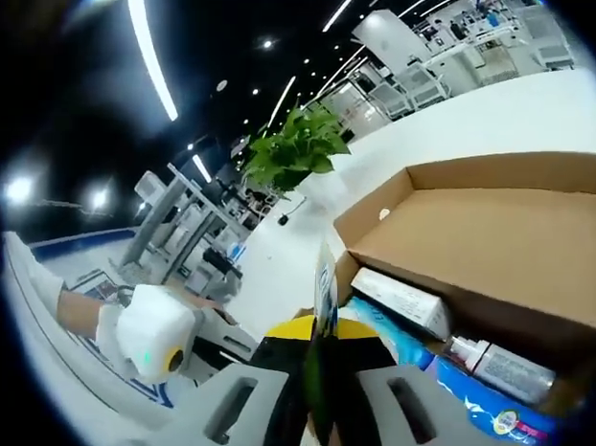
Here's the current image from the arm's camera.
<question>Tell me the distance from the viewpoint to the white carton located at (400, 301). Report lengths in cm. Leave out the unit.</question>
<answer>15.4</answer>
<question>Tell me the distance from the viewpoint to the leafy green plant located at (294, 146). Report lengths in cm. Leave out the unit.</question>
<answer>57.7</answer>
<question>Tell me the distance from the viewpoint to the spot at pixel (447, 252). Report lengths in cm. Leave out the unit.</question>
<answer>12.9</answer>
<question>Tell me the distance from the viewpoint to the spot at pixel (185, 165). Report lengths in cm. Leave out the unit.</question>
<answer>334.2</answer>
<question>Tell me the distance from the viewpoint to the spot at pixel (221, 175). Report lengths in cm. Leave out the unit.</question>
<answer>271.4</answer>
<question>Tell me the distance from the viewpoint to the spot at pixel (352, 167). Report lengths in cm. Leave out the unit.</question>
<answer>79.7</answer>
